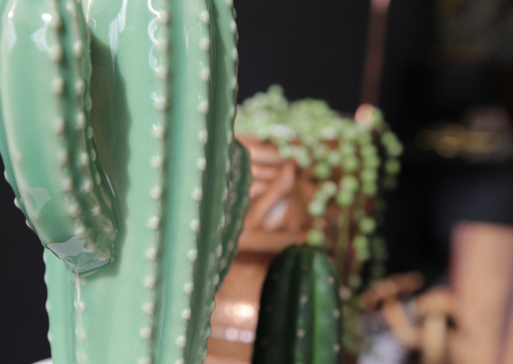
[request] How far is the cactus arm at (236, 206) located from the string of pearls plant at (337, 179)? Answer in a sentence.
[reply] Measured point to point, the cactus arm at (236, 206) and the string of pearls plant at (337, 179) are 0.148m apart.
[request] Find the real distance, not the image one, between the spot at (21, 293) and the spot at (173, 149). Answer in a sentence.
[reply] The real-world distance between the spot at (21, 293) and the spot at (173, 149) is approximately 0.212m.
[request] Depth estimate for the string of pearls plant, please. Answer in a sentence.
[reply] Measured from the camera, the string of pearls plant is 0.493m away.
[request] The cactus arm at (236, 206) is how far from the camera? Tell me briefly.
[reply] The depth of the cactus arm at (236, 206) is 0.361m.
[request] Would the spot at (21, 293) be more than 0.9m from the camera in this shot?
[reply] No
